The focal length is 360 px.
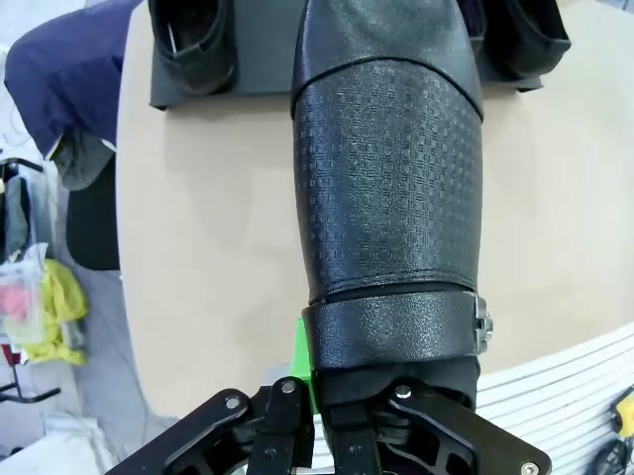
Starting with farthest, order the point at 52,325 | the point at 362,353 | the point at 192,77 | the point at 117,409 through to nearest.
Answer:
the point at 117,409
the point at 52,325
the point at 192,77
the point at 362,353

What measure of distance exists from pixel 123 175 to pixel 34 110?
599mm

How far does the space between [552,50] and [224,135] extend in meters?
0.38

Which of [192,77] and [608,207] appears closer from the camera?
[192,77]

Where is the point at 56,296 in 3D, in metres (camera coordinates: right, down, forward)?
(-1.023, 0.204, 1.127)

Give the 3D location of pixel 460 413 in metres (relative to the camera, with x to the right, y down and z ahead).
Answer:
(0.038, 0.045, 0.084)

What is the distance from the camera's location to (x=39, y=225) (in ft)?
3.95

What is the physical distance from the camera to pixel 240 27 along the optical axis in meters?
0.33

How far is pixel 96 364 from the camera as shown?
1280 millimetres

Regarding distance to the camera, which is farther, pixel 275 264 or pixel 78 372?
pixel 78 372

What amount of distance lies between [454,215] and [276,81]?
29.6 centimetres

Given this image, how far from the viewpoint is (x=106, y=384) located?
1.27 meters

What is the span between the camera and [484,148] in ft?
1.34

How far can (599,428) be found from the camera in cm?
51.3

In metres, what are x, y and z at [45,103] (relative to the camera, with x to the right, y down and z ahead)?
(-0.690, -0.353, 0.663)

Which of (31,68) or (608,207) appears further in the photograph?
(31,68)

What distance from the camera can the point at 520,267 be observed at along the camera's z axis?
39.8 cm

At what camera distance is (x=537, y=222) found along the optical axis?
402 mm

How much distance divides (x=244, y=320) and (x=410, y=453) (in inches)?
12.66

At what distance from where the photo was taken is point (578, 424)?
1.689 ft

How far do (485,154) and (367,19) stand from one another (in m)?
0.36

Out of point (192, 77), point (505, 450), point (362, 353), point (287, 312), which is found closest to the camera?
point (505, 450)

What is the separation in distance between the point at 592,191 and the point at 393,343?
0.49 meters
